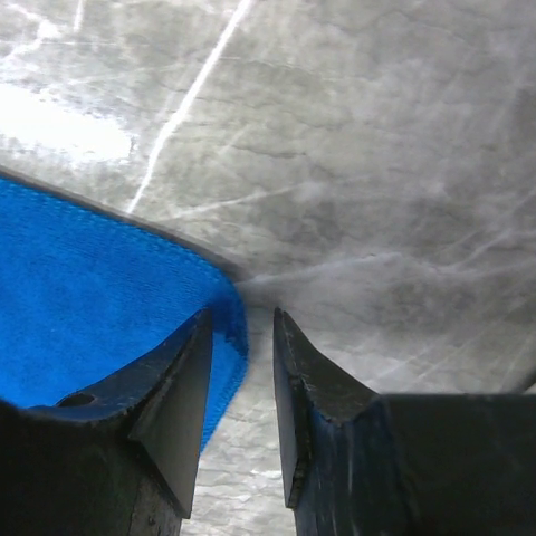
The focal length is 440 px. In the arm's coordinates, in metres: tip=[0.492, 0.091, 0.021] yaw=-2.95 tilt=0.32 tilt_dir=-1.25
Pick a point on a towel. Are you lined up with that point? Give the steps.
Towel: pixel (25, 290)
Spot straight below the gripper: (241, 316)
Gap right in the picture: about -0.074 m
Gap up in the picture: about 0.009 m
Picture right, in the arm's axes = (cos(yaw), sin(yaw)) = (cos(-2.95), sin(-2.95)) = (-0.982, -0.190)
Picture up, in the arm's axes = (-sin(yaw), cos(yaw)) = (0.190, -0.982)
Move = gap right * picture right + gap up * picture up = -0.074 * (-0.982, -0.190) + 0.009 * (0.190, -0.982) = (0.074, 0.005) m
Target = tip + move = (0.492, 0.091) + (0.074, 0.005) = (0.566, 0.096) m
Length of the move = sqrt(0.074^2 + 0.005^2) = 0.074 m
Lined up (within 0.02 m)? 0.074 >= 0.02, so no
